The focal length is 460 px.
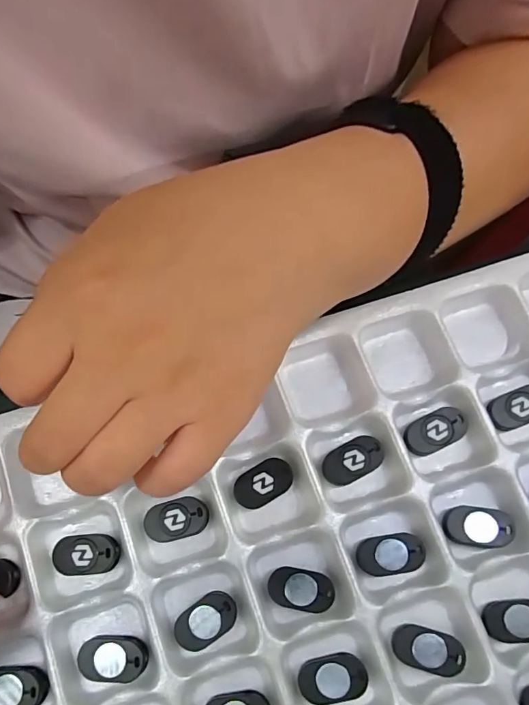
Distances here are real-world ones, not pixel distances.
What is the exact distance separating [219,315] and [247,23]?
119 millimetres

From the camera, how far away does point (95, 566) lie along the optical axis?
0.591ft

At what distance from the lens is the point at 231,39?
20.9 cm

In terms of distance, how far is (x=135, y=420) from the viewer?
0.483 feet

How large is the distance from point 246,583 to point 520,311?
195 mm

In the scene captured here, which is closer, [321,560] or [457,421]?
[321,560]

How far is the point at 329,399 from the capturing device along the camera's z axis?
0.788 feet

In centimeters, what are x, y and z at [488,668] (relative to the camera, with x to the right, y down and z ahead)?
(9.4, 13.5, 18.0)

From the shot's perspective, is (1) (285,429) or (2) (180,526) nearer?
(2) (180,526)

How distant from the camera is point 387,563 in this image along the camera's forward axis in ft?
0.651

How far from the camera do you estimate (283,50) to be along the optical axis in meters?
0.216

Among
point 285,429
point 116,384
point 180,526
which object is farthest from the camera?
point 285,429

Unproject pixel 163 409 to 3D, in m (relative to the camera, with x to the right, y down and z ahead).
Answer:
(-0.034, 0.021, 0.151)

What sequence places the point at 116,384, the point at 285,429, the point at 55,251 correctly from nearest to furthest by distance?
the point at 116,384 → the point at 285,429 → the point at 55,251

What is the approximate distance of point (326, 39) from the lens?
0.715ft

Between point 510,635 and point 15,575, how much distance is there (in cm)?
22.1

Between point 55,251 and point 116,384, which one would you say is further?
point 55,251

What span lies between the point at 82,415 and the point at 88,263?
47mm

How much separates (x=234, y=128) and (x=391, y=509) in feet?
0.633

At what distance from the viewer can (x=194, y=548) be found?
197 millimetres

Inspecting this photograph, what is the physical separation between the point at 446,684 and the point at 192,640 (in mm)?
110

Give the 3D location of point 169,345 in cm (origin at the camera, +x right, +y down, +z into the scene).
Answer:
(-3.1, 0.0, 14.9)

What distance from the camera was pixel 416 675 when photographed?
18.3cm
